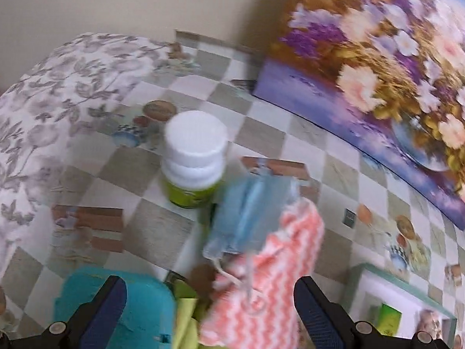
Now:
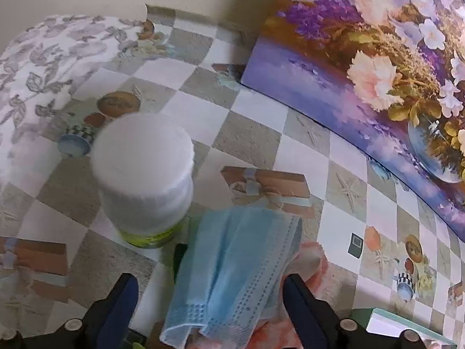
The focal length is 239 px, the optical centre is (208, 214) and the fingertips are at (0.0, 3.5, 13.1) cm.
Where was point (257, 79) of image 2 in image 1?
[266, 92]
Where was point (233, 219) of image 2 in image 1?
[252, 182]
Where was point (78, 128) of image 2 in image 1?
[128, 127]
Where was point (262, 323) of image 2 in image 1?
[275, 252]
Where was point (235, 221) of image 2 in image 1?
[253, 183]
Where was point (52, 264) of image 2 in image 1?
[110, 224]
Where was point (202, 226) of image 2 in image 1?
[230, 187]
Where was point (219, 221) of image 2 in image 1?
[243, 182]
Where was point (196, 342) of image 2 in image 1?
[228, 263]
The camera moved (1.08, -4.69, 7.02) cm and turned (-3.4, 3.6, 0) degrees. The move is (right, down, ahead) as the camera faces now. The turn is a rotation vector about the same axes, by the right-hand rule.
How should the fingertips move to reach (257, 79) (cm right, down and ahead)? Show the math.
Same point in image 1: (266, 92)
Lens distortion: too large to triangulate
Depth ≈ 26.4 cm
Right of the camera ≈ 6.2 cm
Down from the camera ≈ -17.1 cm
From the fingertips = (right, down, depth) − fingertips = (6.2, -17.1, 26.4) − (0.0, 3.5, 13.1) = (6.2, -20.6, 13.3) cm
Would closing now pinch that exact spot? no
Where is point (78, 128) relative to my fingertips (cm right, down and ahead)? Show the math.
Same point in image 1: (128, 127)
Lens distortion: too large to triangulate
Depth ≈ 21.7 cm
Right of the camera ≈ -14.0 cm
Down from the camera ≈ -9.2 cm
From the fingertips = (right, down, depth) − fingertips = (-14.0, -9.2, 21.7) − (0.0, 3.5, 13.1) = (-14.0, -12.7, 8.6) cm
Would closing now pinch that exact spot? no
